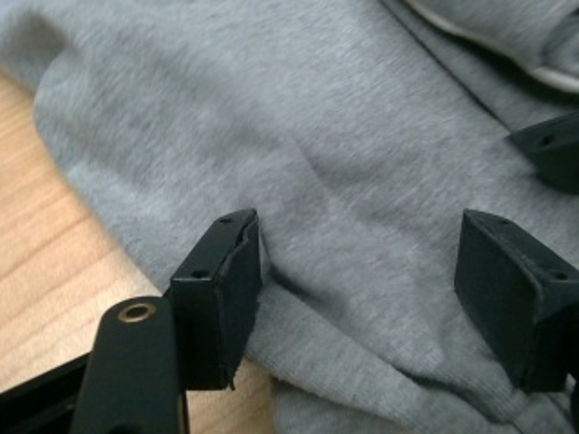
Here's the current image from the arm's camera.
Could you estimate how far the spot at pixel (x=294, y=183) is from the camera?
A. 3.8 cm B. 6.1 cm C. 9.8 cm D. 2.3 cm
Answer: C.
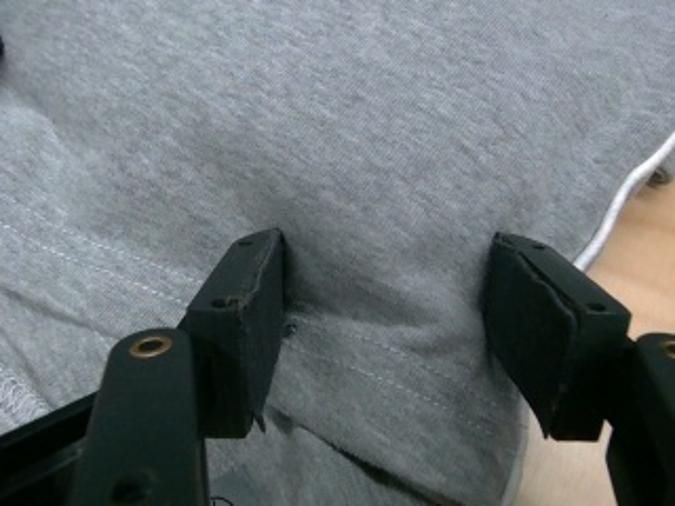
Could you estimate how far the spot at pixel (x=454, y=110) is from the camera?
A. 6.4 cm B. 10.1 cm
Answer: B.
